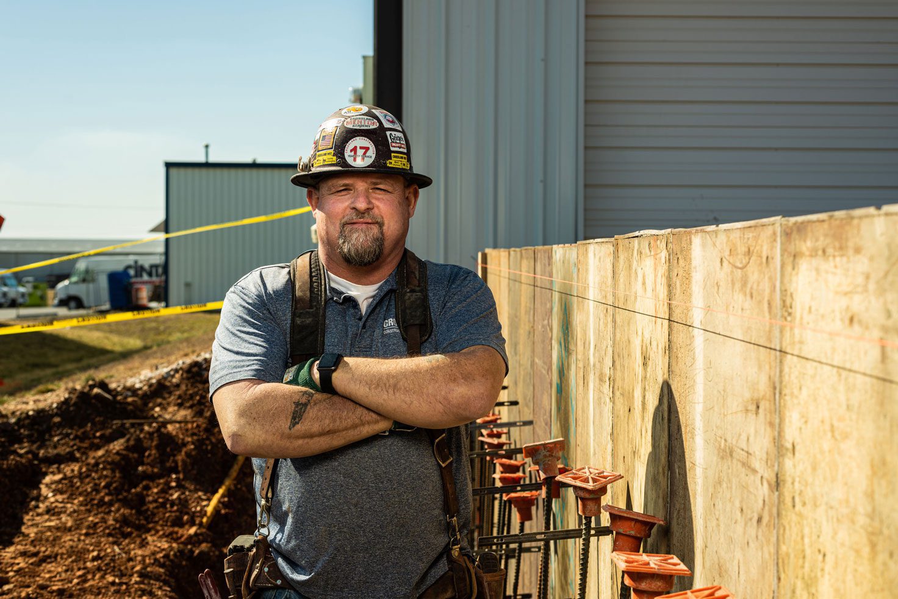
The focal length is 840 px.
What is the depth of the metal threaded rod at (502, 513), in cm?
414.8
